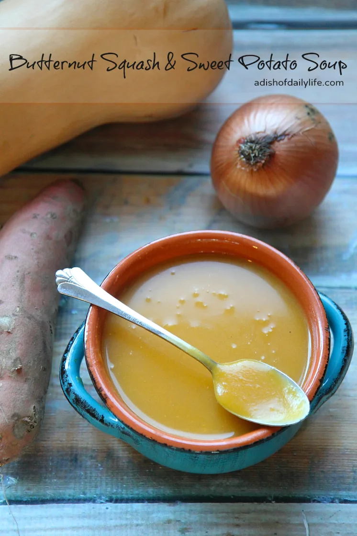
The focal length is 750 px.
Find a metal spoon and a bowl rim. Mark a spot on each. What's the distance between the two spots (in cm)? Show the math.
Metal spoon: pixel (229, 379), depth ≈ 38.2 cm
Bowl rim: pixel (191, 247), depth ≈ 42.6 cm
Gap in the image plane ≈ 7.1 cm
Depth gap = 42.6 − 38.2 = 4.4 cm
Distance = √(gap in the image plane² + depth gap²) = √(7.1² + 4.4²) = 8.4 cm
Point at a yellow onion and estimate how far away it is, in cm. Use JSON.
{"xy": [274, 161], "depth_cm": 44.9}
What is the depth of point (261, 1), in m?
0.571
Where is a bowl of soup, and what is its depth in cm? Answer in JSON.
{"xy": [219, 325], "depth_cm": 40.7}
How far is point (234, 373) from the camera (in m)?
0.383
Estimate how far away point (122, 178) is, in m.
0.517
